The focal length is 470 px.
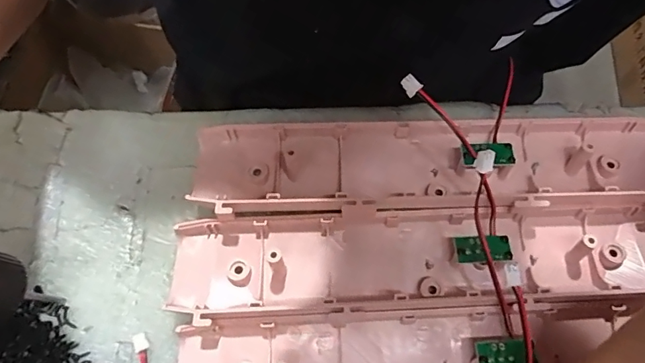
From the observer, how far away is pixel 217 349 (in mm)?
254

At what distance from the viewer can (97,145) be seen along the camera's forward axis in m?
0.294

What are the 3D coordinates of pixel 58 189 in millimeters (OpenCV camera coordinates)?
(-153, 4, 285)

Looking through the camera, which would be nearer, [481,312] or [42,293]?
[481,312]

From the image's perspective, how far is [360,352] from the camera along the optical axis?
254 millimetres

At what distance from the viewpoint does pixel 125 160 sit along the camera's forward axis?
11.44 inches

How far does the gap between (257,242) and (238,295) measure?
0.030 metres

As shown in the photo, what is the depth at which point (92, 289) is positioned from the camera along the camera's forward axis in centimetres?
27.2

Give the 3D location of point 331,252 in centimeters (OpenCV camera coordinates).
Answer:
(0.6, 4.0, 26.8)

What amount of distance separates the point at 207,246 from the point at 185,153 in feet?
0.198

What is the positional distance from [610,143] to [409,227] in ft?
0.444

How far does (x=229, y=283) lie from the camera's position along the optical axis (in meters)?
0.264

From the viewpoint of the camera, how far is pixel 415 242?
0.871ft

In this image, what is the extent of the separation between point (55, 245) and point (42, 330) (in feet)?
0.149

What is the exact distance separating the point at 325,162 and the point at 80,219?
144 millimetres

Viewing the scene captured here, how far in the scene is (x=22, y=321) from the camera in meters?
0.261

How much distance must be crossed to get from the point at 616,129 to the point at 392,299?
0.176m

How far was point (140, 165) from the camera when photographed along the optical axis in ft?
0.948

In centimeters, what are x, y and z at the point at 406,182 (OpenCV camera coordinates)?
(4.9, 0.0, 26.8)

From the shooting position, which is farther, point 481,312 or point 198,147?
point 198,147

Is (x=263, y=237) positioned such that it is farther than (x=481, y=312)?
Yes
